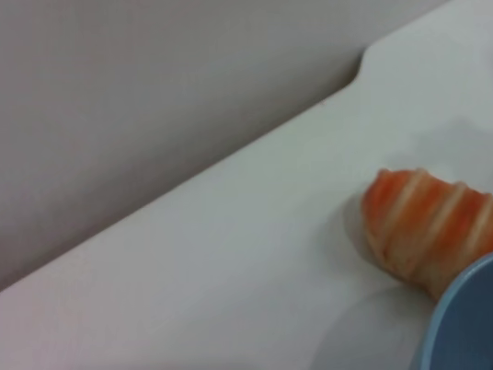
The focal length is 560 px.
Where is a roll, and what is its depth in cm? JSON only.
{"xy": [438, 223], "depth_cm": 27.5}
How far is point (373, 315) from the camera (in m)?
0.275
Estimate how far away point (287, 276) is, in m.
0.286
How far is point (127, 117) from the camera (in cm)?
29.5
